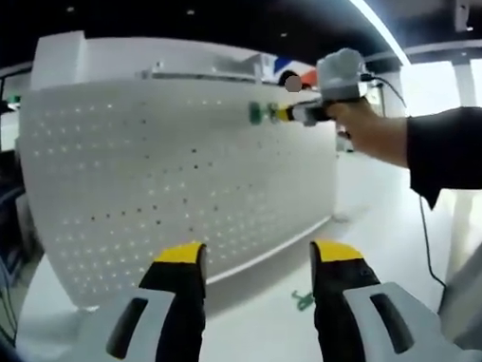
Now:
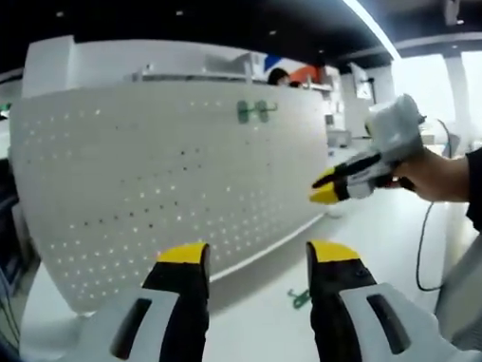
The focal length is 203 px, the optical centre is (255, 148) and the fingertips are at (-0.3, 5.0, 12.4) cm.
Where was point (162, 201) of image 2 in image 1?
[171, 199]
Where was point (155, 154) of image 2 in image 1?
[164, 151]
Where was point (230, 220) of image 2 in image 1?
[237, 220]
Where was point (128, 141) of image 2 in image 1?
[138, 137]
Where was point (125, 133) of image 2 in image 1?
[134, 129]
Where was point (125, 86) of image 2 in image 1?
[135, 83]
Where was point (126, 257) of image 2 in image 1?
[132, 252]
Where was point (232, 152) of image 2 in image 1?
[243, 152]
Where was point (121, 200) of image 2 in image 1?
[129, 195]
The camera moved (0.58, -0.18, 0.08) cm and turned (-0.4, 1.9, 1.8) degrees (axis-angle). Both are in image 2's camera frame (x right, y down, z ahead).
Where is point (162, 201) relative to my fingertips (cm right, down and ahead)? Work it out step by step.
Same point in image 1: (171, 199)
Lens distortion: too large to triangulate
Estimated depth ≈ 28.1 cm
Right of the camera ≈ -14.3 cm
Down from the camera ≈ 8.2 cm
Offset = (right, down, depth) − fingertips = (-14.3, 8.2, 28.1) − (-0.3, 5.0, 12.4) = (-14.0, 3.2, 15.7) cm
Between the fingers? no
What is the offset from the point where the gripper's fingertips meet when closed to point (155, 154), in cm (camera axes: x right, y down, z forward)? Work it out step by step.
Same point in image 1: (164, 151)
Lens distortion: small
Corrected for the turn = (164, 151) rotated by (0.4, -1.9, -1.8) degrees = (156, 153)
Parallax in x = 156 − 155 = 1 px, too small to triangulate
Estimated depth ≈ 27.5 cm
Right of the camera ≈ -14.9 cm
Down from the camera ≈ 0.8 cm
Offset = (right, down, depth) − fingertips = (-14.9, 0.8, 27.5) − (-0.3, 5.0, 12.4) = (-14.6, -4.2, 15.1) cm
Between the fingers? no
